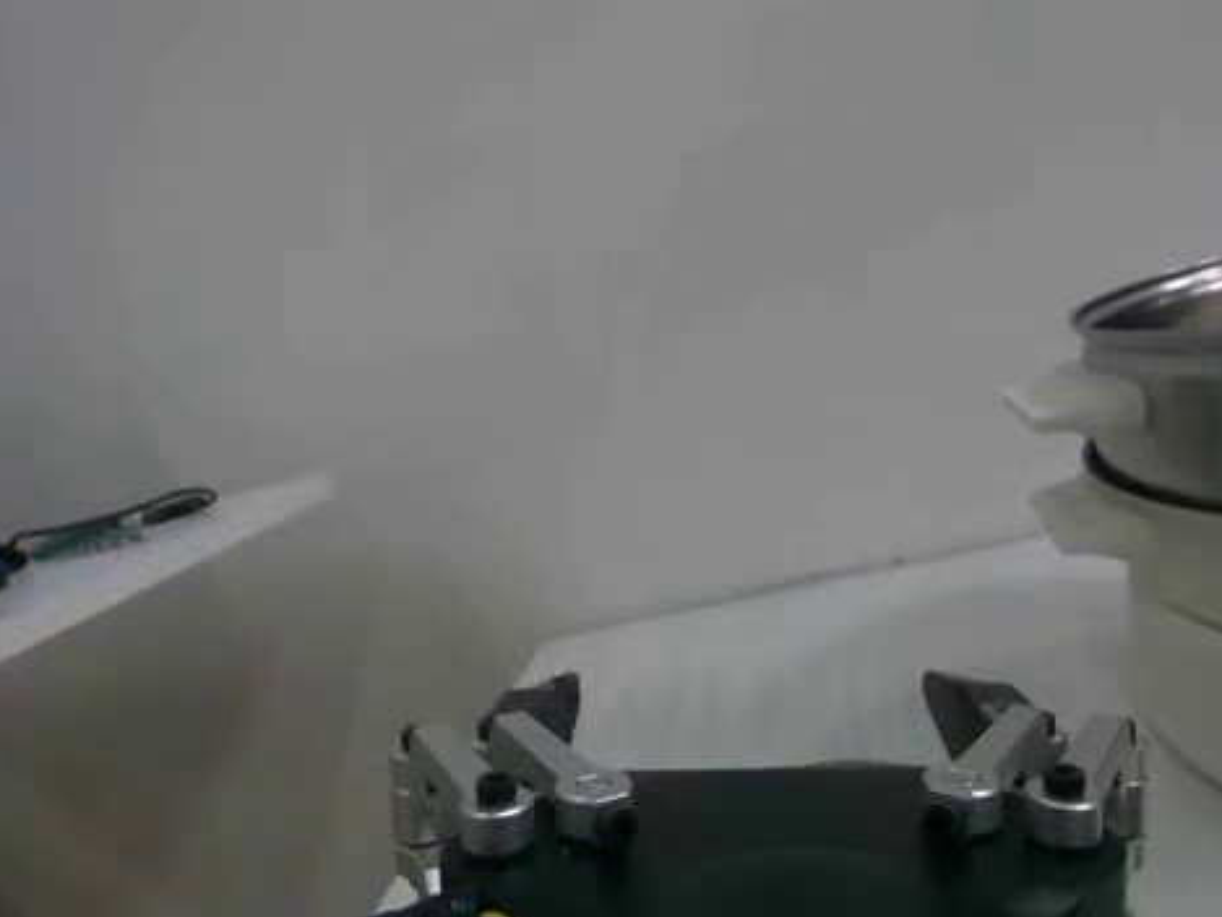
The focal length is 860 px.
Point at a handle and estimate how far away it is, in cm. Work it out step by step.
Location: (1074, 399)
Edges: (1004, 399), (1145, 399)
Apparent size = 1145 - 1004 = 141 px
Physical size: about 6.5 cm
Distance = focal length * physical size / apparent size = 860 * 6.5 / 141 = 39.6 cm
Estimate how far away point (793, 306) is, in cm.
71.9
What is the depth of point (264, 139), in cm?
71.9
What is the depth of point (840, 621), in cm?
67.9
